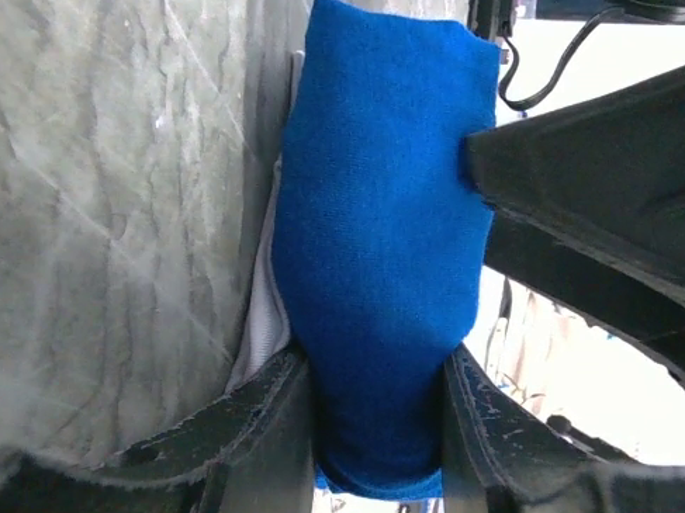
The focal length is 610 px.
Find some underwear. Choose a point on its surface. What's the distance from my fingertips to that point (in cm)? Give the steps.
Where the fingertips would meet: pixel (381, 347), depth: about 14.9 cm
Underwear: pixel (374, 189), depth: about 11.6 cm
Ahead = object depth - fingertip depth = 11.6 - 14.9 = -3.3 cm
Right of the fingertips: about 0.0 cm
Down from the fingertips: about -3.4 cm
Distance = sqrt(ahead^2 + right^2 + down^2) = sqrt((-3.3)^2 + 0.0^2 + (-3.4)^2) = 4.7 cm
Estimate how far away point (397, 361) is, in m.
0.12
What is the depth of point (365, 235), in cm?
11.7
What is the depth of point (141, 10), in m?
0.09
